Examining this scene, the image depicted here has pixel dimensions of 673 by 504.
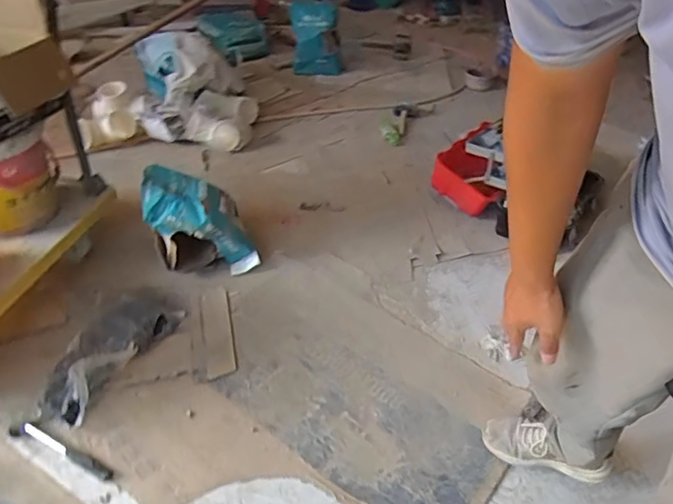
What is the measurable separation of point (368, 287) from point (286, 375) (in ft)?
1.306

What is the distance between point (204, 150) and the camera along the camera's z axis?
2169mm

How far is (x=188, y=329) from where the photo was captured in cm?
143.7

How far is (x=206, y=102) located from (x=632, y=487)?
1.923m

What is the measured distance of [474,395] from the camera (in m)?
1.333

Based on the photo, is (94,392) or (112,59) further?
(112,59)

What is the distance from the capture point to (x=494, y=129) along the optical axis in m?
1.824

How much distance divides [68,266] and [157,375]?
496 mm

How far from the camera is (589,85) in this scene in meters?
0.437

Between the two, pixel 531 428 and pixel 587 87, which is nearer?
pixel 587 87

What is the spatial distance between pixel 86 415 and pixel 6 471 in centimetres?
17.1

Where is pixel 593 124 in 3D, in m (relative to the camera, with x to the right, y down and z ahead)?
(0.230, -0.114, 0.466)

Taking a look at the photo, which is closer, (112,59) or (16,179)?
(16,179)

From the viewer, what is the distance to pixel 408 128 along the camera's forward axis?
243.9 centimetres

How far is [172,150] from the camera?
6.994ft

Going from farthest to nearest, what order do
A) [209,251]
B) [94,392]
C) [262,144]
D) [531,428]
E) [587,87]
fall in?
[262,144]
[209,251]
[94,392]
[531,428]
[587,87]

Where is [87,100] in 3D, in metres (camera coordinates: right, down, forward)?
(-1.111, -0.679, 2.448)

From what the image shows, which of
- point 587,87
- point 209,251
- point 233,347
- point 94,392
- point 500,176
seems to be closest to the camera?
point 587,87

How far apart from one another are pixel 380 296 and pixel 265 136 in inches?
40.34

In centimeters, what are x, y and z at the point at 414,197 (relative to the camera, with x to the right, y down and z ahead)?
(29.7, -20.6, 200.3)

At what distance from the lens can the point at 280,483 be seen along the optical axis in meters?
1.133

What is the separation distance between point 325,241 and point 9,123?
0.917 meters

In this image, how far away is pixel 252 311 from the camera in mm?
1508
